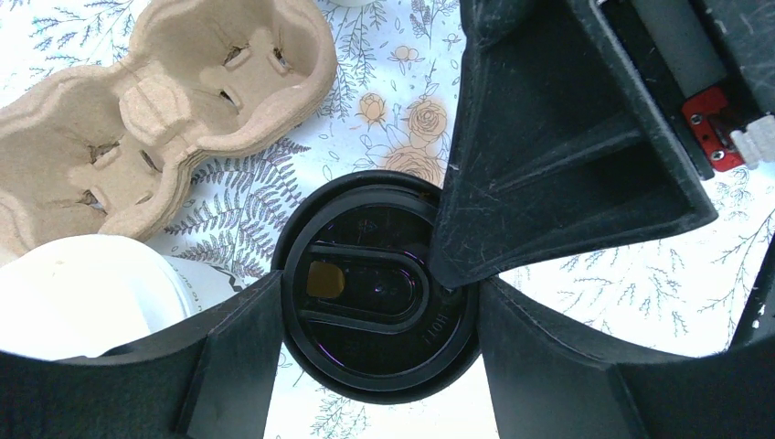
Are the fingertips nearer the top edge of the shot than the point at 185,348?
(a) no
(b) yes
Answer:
b
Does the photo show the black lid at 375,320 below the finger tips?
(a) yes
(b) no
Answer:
a
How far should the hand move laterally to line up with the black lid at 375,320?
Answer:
0.3 centimeters to the left.
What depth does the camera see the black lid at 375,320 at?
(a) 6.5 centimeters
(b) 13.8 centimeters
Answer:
b
